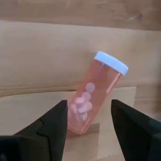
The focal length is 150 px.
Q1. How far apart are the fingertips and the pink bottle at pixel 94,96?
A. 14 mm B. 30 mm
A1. A. 14 mm

